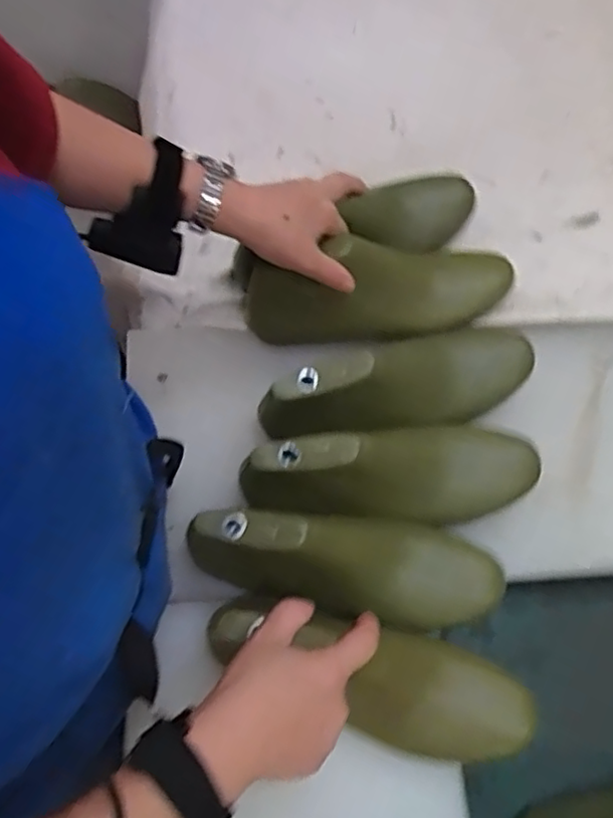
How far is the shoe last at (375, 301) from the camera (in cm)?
57.4
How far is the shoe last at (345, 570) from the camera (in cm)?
48.4
